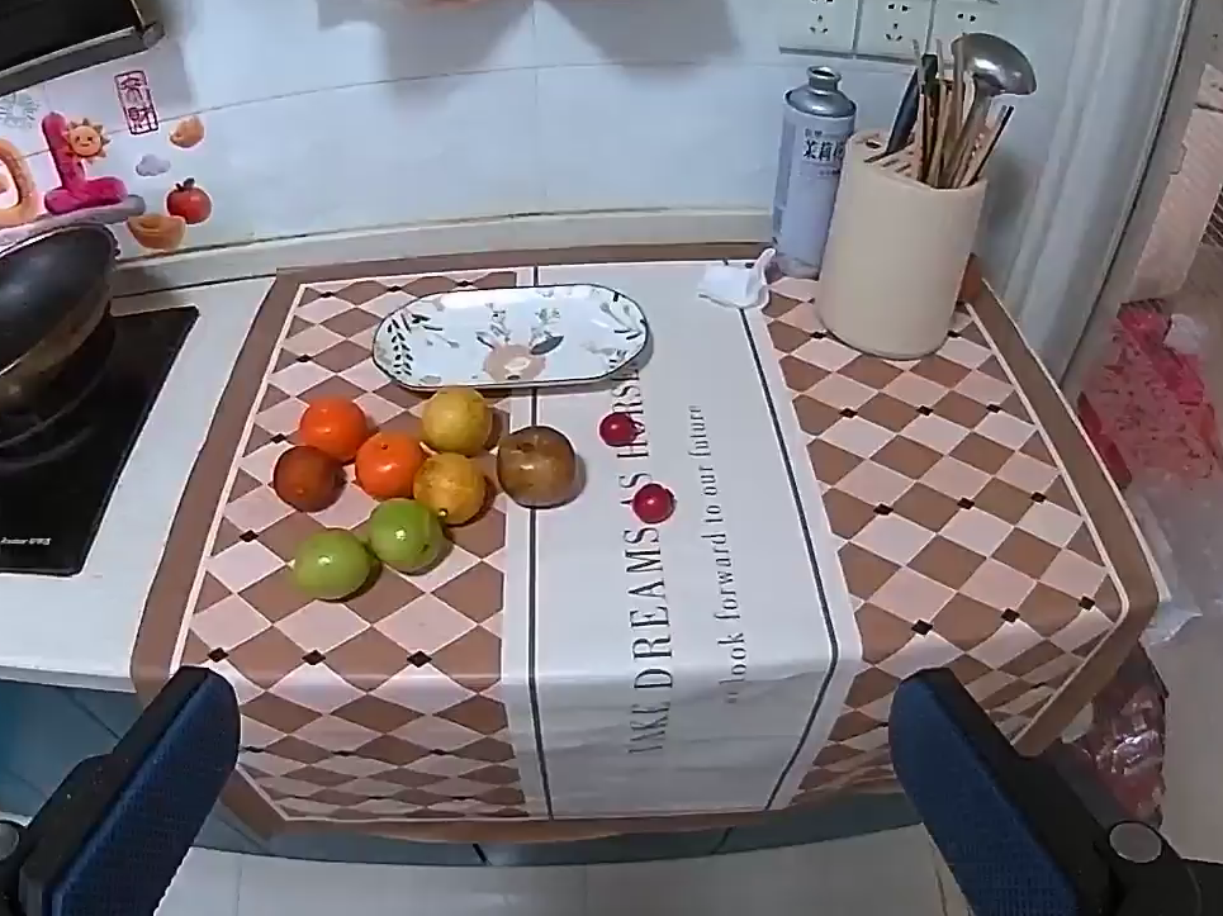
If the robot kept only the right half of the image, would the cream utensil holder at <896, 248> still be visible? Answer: yes
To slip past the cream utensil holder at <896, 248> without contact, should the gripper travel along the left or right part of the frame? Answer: left
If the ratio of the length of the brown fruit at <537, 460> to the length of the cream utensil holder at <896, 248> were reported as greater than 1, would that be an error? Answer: yes
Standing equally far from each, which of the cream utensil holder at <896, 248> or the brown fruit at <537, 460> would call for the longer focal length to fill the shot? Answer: the brown fruit
